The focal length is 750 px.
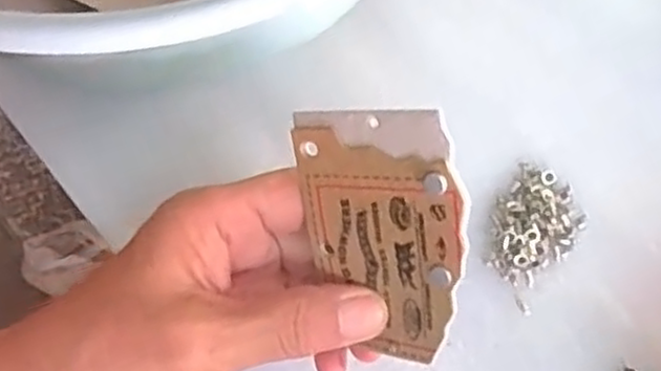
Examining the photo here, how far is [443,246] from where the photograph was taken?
23.0 centimetres

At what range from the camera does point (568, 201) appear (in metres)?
0.322

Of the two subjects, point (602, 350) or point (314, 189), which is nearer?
point (314, 189)

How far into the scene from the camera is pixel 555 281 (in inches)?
12.15

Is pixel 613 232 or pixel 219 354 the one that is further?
pixel 613 232

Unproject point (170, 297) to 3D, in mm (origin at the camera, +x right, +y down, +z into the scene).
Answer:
(-50, 35, 233)

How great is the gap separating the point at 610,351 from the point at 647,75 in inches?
5.32

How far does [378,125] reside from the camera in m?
0.231

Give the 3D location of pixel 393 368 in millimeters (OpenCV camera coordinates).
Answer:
(24, 70, 287)

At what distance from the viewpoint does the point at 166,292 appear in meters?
0.233

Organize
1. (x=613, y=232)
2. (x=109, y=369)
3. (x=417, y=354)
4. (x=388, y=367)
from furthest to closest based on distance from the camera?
(x=613, y=232)
(x=388, y=367)
(x=417, y=354)
(x=109, y=369)

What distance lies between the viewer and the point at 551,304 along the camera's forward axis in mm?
305

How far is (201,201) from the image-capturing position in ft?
0.806

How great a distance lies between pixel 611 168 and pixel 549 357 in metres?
0.095

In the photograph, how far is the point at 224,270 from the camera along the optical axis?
0.799 ft

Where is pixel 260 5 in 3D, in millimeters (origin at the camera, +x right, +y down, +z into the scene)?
(-22, -57, 242)

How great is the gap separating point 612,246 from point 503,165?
0.188ft

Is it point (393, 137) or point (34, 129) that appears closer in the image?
point (393, 137)

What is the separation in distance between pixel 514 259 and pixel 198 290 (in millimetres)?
137

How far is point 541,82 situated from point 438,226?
0.149 meters

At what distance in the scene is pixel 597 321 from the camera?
30.3 cm

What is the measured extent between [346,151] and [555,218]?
0.395 feet

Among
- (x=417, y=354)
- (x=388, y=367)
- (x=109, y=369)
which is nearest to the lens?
(x=109, y=369)
